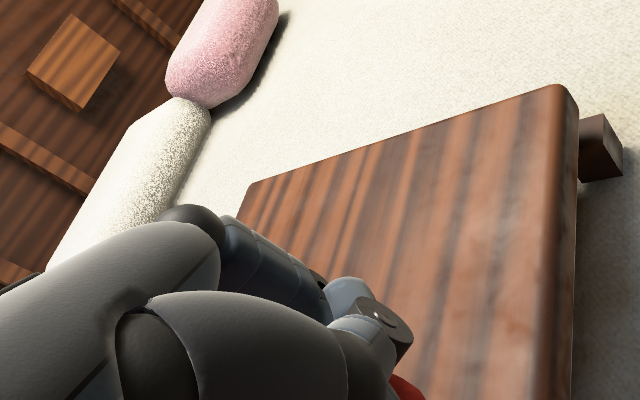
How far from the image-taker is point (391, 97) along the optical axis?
812 millimetres

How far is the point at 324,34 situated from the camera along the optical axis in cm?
115.0

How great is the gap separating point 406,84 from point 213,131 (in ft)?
2.137

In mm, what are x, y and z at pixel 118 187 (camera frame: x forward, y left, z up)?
(1176, 467, 29)

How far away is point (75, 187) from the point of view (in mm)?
1450

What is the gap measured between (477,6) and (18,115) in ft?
4.169

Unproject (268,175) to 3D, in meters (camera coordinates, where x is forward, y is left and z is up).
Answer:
(0.959, 0.097, 0.046)

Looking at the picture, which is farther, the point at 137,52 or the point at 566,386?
the point at 137,52

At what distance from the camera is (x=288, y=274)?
0.417 ft

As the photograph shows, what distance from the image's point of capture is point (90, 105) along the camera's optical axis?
158.1cm

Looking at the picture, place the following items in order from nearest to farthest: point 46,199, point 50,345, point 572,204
1. point 50,345
2. point 572,204
3. point 46,199

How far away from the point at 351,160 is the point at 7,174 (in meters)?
1.204

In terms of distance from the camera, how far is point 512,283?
35.0cm

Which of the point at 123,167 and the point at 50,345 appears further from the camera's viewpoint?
the point at 123,167

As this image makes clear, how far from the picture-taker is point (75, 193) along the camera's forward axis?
59.14 inches

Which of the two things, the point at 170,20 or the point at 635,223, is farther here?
the point at 170,20

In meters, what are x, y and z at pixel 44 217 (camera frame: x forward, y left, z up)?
(1.431, 0.776, -0.049)

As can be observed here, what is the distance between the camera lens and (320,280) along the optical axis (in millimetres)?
147

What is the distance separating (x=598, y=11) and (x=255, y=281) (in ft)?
2.099

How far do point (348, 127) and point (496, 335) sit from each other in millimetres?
562

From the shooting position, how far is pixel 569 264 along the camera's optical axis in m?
0.358

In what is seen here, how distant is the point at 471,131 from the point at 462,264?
0.137m

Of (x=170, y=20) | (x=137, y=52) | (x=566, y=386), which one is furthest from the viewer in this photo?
(x=170, y=20)
